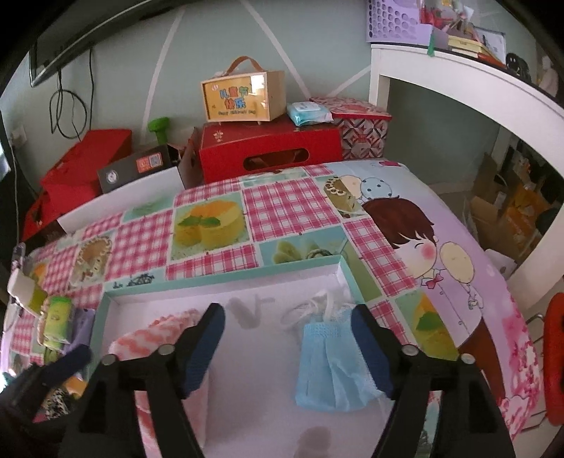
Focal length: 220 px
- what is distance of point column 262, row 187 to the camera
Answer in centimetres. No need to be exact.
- 35 cm
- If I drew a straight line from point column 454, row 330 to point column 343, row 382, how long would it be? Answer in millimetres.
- 140 mm
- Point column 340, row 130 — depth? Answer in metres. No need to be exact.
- 0.50 m
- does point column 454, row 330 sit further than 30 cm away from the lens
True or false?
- False
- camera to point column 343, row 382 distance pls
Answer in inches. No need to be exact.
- 6 in
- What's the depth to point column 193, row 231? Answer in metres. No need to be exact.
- 0.29 m
